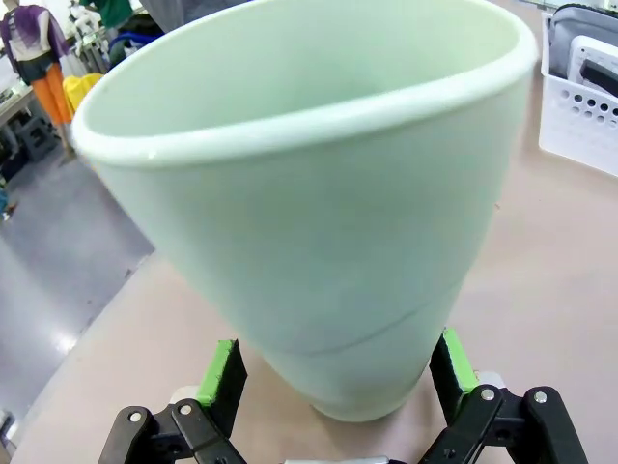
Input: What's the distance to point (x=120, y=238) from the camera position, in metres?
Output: 1.572 m
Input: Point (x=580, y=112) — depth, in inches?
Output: 8.1 in
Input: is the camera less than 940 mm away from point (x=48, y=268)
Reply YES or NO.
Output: NO
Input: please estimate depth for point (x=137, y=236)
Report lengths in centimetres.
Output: 155.0 cm
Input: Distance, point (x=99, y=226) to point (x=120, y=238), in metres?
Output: 0.237 m
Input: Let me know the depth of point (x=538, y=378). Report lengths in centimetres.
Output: 14.5 cm
